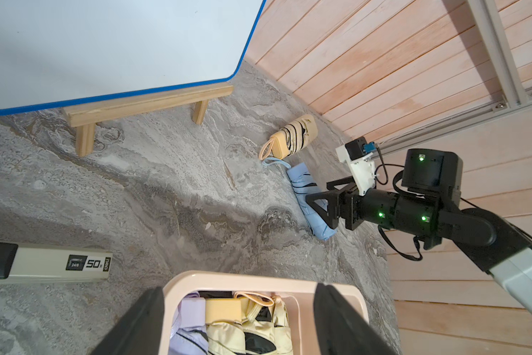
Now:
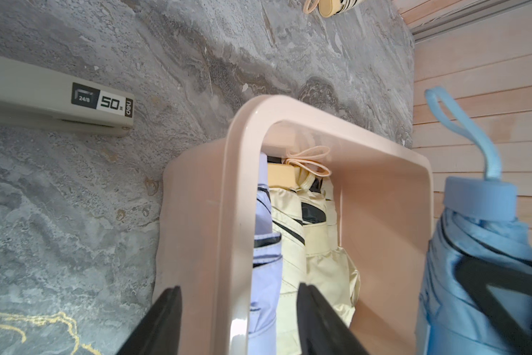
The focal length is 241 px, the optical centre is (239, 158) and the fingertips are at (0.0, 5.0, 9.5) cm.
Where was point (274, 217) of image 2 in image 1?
[216, 352]
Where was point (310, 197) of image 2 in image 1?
[257, 327]
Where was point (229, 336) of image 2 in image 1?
out of view
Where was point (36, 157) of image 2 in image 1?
[32, 306]
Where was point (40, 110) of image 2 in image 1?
[43, 278]
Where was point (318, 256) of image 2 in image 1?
out of view
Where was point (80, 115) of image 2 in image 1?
[70, 277]
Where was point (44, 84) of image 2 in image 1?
[50, 261]
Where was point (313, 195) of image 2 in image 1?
[260, 324]
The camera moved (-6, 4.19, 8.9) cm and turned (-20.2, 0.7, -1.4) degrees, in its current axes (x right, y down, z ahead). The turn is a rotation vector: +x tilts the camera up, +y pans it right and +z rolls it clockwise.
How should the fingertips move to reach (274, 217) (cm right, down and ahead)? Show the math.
Same point in image 1: (216, 352)
Lens distortion: small
Without the rotation = (216, 352) rotated by (20.2, -0.7, 1.4) degrees = (214, 239)
Parallax in x = 214 - 274 = -60 px
Pixels from centre = 214 - 239 = -25 px
Depth = (focal length × move right - pixels from centre × move ahead) / parallax = (241 × (-6) - (-25) × 8.9) / (-60) = (-1446 - (-222.5)) / (-60) = -1223.5 / (-60) = 20.4 cm
Right of the camera ≈ 3.0 cm
Down from the camera ≈ 4.7 cm
From the fingertips = (right, down, depth) - fingertips = (3.0, 4.7, 20.4) - (0.0, 5.0, 9.5) = (3.0, -0.3, 10.9) cm
Between the fingers? no
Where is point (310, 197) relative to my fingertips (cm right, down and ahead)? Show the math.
Same point in image 1: (257, 327)
Lens distortion: small
Without the rotation = (257, 327) rotated by (20.2, -0.7, 1.4) degrees = (249, 222)
Parallax in x = 249 - 310 = -61 px
Pixels from centre = 249 - 239 = 10 px
Depth = (focal length × move right - pixels from centre × move ahead) / parallax = (241 × (-6) - 10 × 8.9) / (-61) = (-1446 - 89) / (-61) = -1535 / (-61) = 25.2 cm
Right of the camera ≈ 7.5 cm
Down from the camera ≈ 3.8 cm
From the fingertips = (right, down, depth) - fingertips = (7.5, 3.8, 25.2) - (0.0, 5.0, 9.5) = (7.5, -1.2, 15.7) cm
Between the fingers? no
